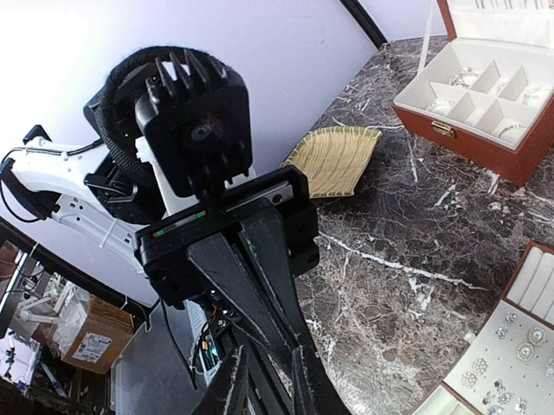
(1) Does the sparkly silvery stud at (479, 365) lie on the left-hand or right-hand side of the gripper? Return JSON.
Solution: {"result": "right"}
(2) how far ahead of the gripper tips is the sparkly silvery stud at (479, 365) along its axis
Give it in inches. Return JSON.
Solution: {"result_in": 1.7}
